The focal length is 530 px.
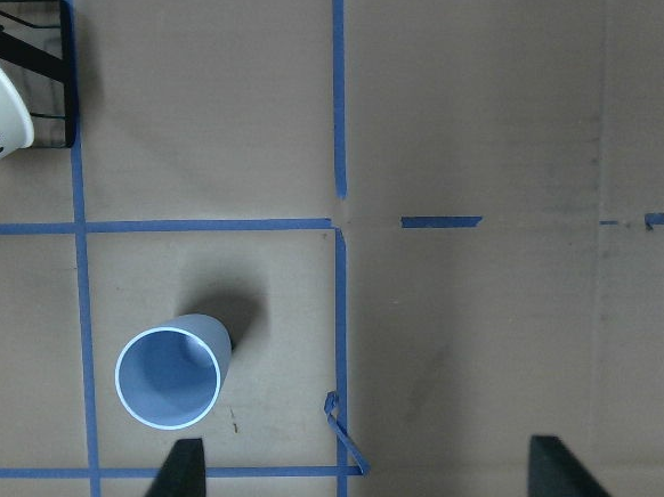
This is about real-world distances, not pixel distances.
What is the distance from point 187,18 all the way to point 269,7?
73mm

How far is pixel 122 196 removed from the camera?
0.481 metres

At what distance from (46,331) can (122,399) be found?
0.157 meters

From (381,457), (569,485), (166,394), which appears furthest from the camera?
(381,457)

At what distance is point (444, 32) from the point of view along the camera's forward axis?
18.33 inches

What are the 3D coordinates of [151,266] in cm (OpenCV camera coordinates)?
(-16.7, 1.6, 48.8)

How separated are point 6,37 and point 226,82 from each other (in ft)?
0.553

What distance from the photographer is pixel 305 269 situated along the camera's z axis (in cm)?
48.7

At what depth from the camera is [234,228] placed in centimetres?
48.4

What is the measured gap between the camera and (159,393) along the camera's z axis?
43.1 cm

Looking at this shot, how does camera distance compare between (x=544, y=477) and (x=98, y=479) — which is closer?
(x=544, y=477)

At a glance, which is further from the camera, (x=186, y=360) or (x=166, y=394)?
(x=186, y=360)

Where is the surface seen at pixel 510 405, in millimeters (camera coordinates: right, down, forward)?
(169, 148, 499)

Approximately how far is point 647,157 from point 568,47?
122 mm

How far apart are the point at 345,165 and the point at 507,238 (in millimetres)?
162

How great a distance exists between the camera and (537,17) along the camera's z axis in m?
0.464

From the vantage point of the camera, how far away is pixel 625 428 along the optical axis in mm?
501

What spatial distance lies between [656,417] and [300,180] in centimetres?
40.4

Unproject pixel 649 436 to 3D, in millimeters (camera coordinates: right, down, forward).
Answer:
(303, 179, 501)

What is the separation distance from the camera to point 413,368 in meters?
0.496

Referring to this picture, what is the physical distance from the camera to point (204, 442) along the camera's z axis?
50.4 cm

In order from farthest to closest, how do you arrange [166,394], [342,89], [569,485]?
[342,89] → [166,394] → [569,485]

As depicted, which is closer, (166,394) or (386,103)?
(166,394)
